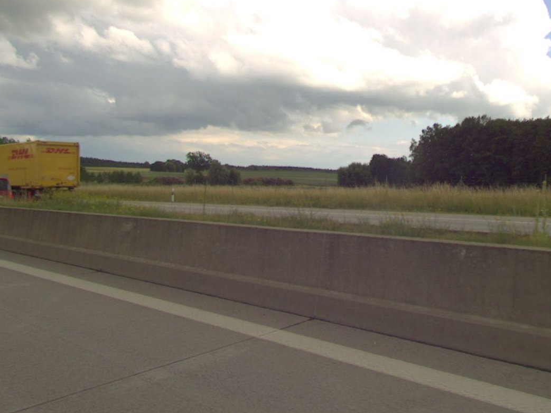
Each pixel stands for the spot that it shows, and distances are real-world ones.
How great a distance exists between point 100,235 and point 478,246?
671cm

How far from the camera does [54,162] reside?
101ft

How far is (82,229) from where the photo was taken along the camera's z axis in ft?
32.2

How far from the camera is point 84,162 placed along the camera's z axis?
32.1 m

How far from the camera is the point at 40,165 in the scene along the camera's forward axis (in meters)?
31.9

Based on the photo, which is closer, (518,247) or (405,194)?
(518,247)

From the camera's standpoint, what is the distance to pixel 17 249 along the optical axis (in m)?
11.6

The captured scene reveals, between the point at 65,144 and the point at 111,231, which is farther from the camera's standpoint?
the point at 65,144

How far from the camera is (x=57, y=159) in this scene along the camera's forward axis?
31.0m

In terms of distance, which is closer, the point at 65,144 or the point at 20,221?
the point at 20,221

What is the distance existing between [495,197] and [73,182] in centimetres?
2375

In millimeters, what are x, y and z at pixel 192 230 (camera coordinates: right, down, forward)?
(-1118, 299, 7422)

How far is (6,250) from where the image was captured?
12042 mm

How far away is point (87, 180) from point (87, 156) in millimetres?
1398

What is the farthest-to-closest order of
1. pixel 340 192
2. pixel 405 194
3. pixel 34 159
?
pixel 340 192
pixel 34 159
pixel 405 194

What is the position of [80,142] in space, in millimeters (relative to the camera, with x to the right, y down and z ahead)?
(-11181, -3645, 31789)

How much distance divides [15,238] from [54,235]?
189 cm

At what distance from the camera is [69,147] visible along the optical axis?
103 ft

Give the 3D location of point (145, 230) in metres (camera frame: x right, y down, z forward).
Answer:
(-1.95, 0.35, 8.35)

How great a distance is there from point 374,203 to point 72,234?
77.3 ft

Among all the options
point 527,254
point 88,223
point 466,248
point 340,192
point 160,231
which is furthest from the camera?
point 340,192

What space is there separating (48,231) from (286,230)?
646cm

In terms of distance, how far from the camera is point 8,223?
12330 mm
